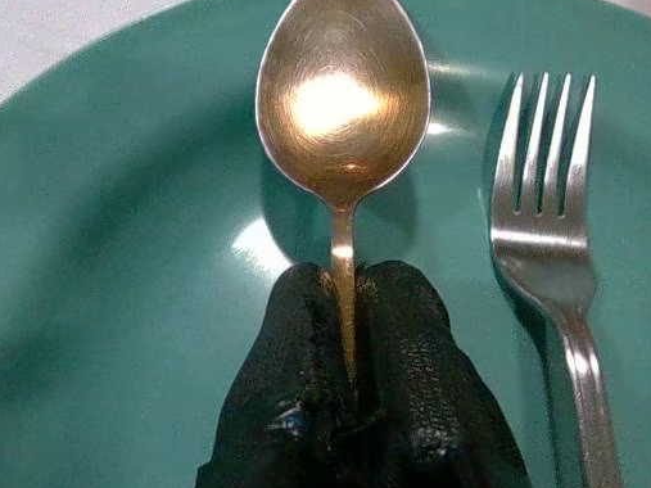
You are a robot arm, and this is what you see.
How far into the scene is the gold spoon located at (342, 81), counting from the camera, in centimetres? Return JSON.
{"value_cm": 11.0}
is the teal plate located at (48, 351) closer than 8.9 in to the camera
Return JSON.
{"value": true}
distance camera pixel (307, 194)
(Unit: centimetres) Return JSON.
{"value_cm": 12.0}
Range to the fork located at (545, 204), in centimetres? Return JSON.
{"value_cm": 11.7}
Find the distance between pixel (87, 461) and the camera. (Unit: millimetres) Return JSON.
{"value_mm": 97}
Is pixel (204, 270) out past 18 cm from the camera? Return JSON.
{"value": false}
